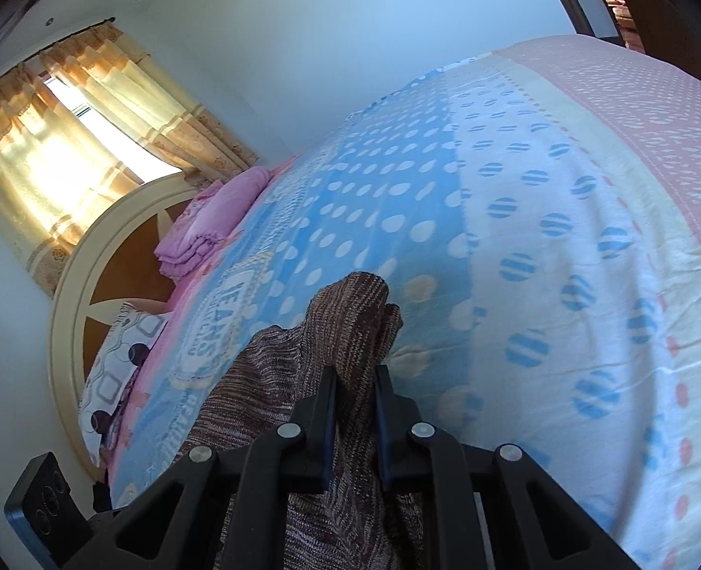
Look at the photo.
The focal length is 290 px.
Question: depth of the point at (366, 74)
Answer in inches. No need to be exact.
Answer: 64 in.

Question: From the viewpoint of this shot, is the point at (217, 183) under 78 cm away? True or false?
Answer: False.

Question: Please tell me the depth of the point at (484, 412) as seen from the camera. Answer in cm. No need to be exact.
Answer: 15 cm.

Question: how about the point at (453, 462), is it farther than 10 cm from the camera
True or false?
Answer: False.

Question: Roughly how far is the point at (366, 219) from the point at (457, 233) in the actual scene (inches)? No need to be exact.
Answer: 7 in.

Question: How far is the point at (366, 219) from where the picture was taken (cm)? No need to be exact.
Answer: 40 cm.

